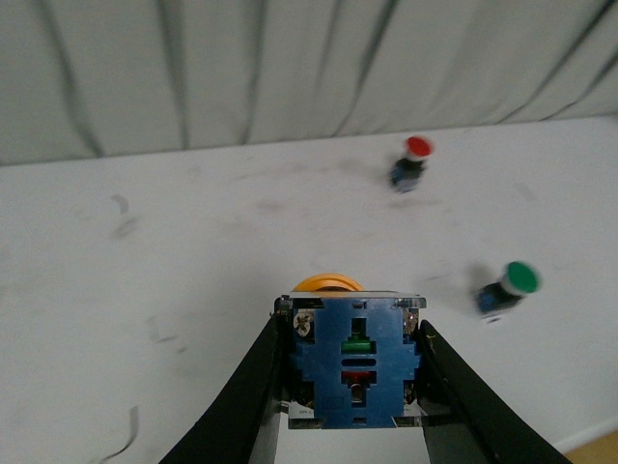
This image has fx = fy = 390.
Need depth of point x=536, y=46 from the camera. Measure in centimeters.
55.8 centimeters.

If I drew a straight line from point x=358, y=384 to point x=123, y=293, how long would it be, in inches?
14.7 inches.

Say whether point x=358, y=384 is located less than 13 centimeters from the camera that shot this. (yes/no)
Yes.

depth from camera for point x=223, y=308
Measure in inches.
16.0 inches.

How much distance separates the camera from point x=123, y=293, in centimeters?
39.9 centimeters.

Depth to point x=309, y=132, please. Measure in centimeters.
58.0 centimeters.

